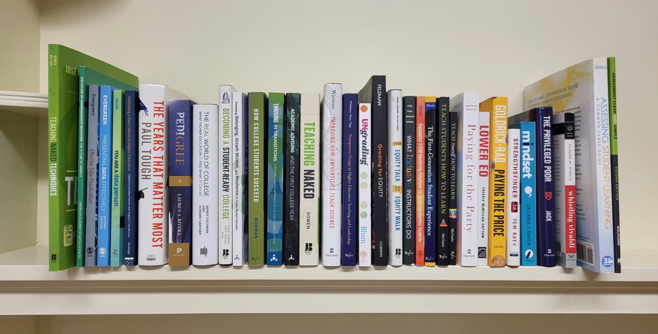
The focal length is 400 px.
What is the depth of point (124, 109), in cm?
52.5
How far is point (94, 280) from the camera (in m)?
0.54
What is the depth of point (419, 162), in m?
0.54
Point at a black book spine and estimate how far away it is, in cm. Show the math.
Position in the image: (379, 171)
Endpoints: (379, 75), (380, 265)
Apparent size = √((380 - 379)² + (265 - 75)²) = 190 px
Real size ≈ 24.9 cm
Distance = focal length × real size / apparent size = 400 × 24.9 / 190 = 52.4 cm
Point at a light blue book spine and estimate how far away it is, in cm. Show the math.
Position in the image: (104, 175)
Endpoints: (104, 265), (105, 84)
Apparent size = √((105 - 104)² + (265 - 84)²) = 181 px
Real size ≈ 23.3 cm
Distance = focal length × real size / apparent size = 400 × 23.3 / 181 = 51.5 cm
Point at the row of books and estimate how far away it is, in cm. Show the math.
Position in the image: (338, 175)
Endpoints: (54, 156), (610, 183)
Apparent size = √((610 - 54)² + (183 - 156)²) = 557 px
Real size ≈ 73.9 cm
Distance = focal length × real size / apparent size = 400 × 73.9 / 557 = 53.1 cm
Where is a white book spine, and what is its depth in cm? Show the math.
Position in the image: (332, 173)
Endpoints: (330, 265), (333, 83)
Apparent size = √((333 - 330)² + (265 - 83)²) = 182 px
Real size ≈ 24.0 cm
Distance = focal length × real size / apparent size = 400 × 24.0 / 182 = 52.7 cm
